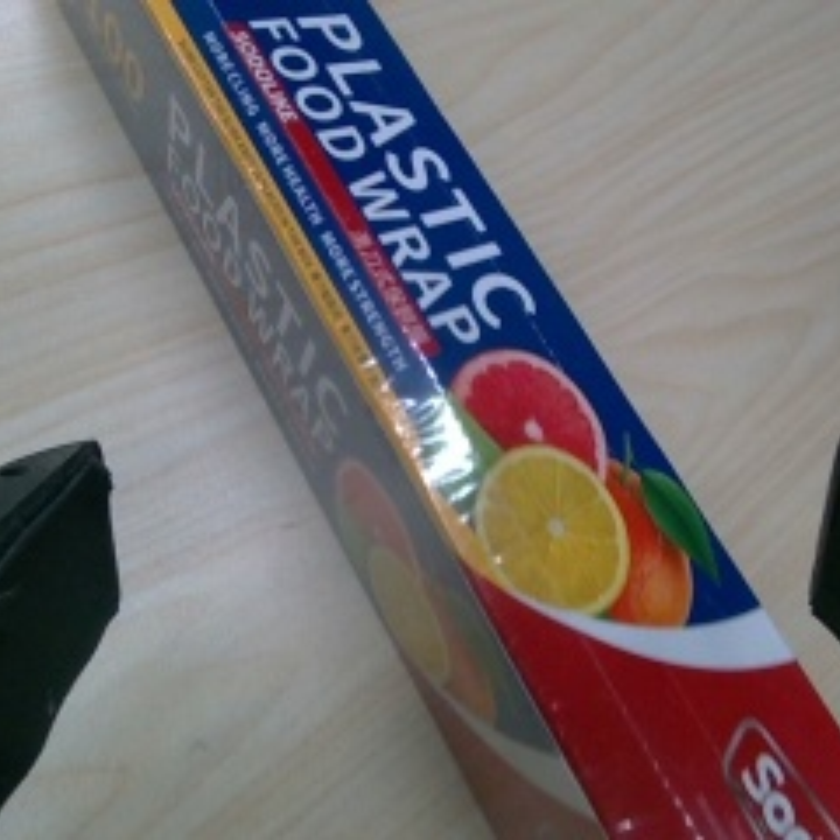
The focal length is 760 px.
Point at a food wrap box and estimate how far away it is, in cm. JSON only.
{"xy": [638, 726], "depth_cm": 12.6}
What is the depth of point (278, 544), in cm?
17.8
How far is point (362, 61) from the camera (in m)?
0.169
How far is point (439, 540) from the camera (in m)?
0.135
